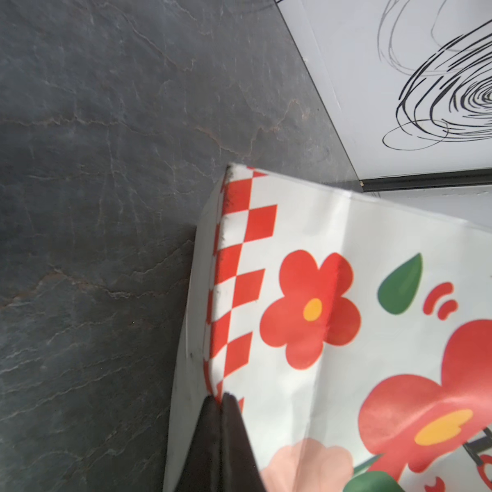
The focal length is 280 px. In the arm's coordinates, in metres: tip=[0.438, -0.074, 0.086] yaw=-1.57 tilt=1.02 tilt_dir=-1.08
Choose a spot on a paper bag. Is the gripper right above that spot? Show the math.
Paper bag: pixel (377, 323)
Where the gripper would land: (93, 350)
Offset right in the picture ~ 0.043 m
Offset up in the picture ~ 0.023 m
Picture right, in the arm's axes = (cos(yaw), sin(yaw)) = (cos(-1.57), sin(-1.57)) = (0.001, -1.000)
Picture up, in the arm's axes = (-sin(yaw), cos(yaw)) = (1.000, 0.001)
Move = offset right * picture right + offset up * picture up = 0.043 * (0.001, -1.000) + 0.023 * (1.000, 0.001) = (0.023, -0.043) m
New position = tip + move = (0.438, -0.074) + (0.023, -0.043) = (0.461, -0.117) m
Distance to move = sqrt(0.023**2 + (-0.043)**2) = 0.049 m
Lined up (within 0.02 m)? 0.049 >= 0.02, so no
